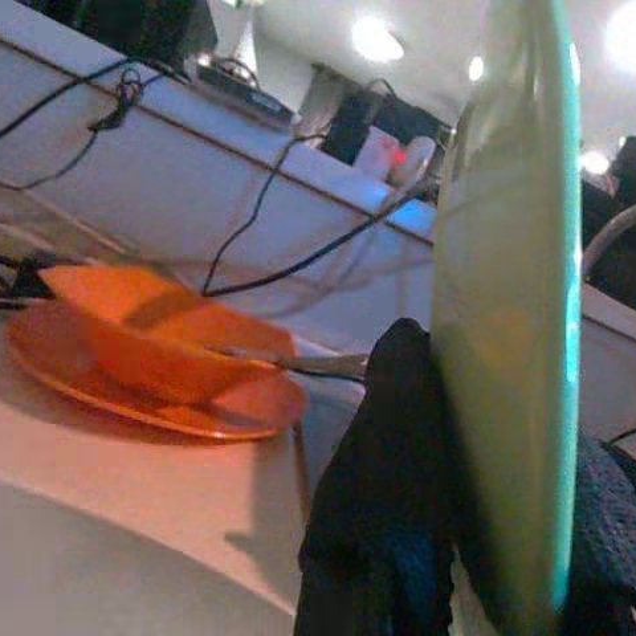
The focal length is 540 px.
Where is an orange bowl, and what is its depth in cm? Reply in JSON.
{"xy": [187, 325], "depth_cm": 46.9}
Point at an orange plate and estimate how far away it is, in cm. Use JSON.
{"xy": [45, 343], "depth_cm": 35.2}
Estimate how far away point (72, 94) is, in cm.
51.4
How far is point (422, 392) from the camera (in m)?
0.07
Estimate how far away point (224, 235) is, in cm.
56.9
